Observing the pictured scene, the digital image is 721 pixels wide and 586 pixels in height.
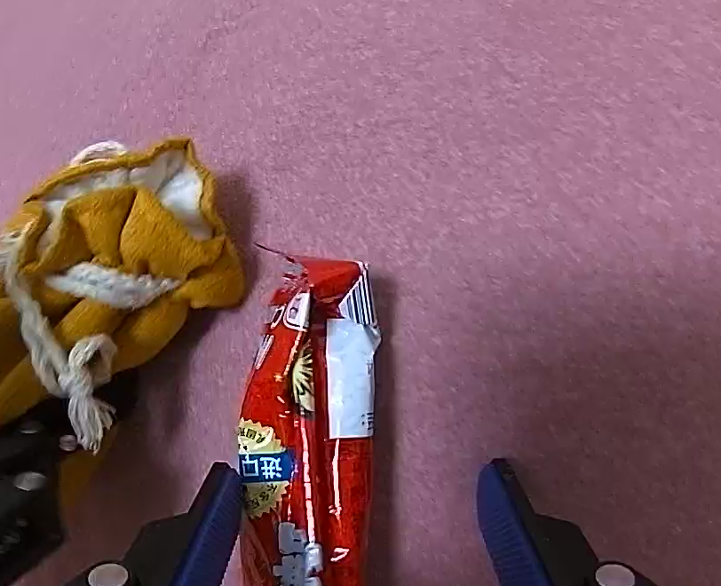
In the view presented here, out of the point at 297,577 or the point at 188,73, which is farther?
the point at 188,73

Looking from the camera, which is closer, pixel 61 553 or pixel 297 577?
pixel 297 577

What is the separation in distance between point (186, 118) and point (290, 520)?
151mm

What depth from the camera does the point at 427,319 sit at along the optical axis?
13.9 centimetres

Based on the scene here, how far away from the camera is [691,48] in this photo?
0.400 feet

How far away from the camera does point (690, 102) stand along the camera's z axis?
0.392ft

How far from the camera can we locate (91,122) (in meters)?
0.23

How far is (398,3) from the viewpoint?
0.17 metres

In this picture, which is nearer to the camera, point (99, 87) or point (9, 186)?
point (99, 87)

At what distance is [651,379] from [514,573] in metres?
0.06

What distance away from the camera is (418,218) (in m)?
0.15

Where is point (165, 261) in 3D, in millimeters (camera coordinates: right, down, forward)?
(-54, -9, 146)

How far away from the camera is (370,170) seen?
0.15m

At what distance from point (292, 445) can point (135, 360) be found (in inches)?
2.36

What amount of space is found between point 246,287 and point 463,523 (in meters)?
0.09

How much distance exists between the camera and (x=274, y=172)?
17.0 centimetres

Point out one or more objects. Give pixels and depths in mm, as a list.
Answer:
- red candy wrapper [315, 477]: 120 mm
- pink bedcover [626, 95]: 128 mm

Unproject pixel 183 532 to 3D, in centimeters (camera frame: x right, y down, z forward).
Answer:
(-3.3, 4.3, 8.9)
